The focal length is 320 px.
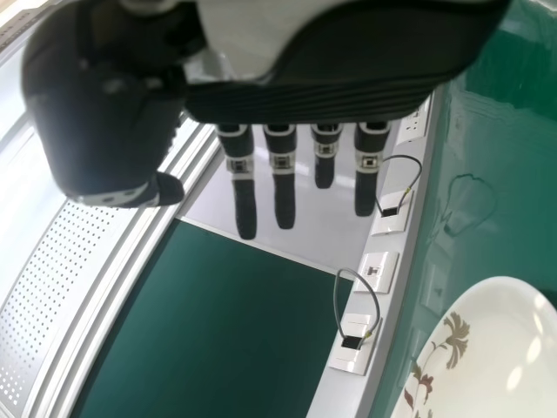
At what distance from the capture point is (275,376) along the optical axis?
0.615 metres

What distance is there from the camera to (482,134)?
0.379 meters

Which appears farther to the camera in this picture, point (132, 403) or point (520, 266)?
point (132, 403)

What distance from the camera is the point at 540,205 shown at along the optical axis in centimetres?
18.7

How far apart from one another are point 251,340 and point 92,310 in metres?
0.399

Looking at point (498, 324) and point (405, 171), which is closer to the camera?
point (498, 324)

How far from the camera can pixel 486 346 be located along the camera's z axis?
19.4 centimetres

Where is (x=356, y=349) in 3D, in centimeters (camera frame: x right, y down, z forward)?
(9.9, 27.0, 56.6)

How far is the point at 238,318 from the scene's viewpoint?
68.1 cm

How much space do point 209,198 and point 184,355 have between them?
0.408 meters

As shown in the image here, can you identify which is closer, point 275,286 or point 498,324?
point 498,324

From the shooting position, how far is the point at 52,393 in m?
0.544

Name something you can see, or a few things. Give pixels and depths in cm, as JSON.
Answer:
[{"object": "plate", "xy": [500, 347], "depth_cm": 17.2}]

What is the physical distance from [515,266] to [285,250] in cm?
61.2

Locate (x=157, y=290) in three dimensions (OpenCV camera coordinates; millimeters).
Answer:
(-344, 204, 710)

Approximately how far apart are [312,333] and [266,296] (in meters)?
0.131

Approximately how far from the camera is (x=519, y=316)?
0.501 ft

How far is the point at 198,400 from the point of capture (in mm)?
586
